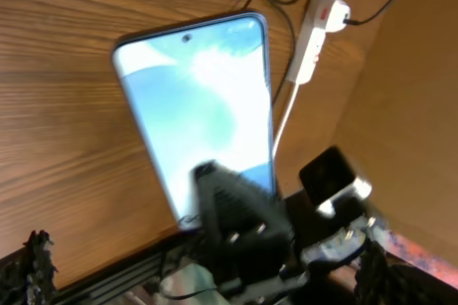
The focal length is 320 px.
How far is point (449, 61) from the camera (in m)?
0.763
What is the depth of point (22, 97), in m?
0.283
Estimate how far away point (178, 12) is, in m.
0.362
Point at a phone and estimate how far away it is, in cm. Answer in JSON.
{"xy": [192, 66], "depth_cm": 15.9}
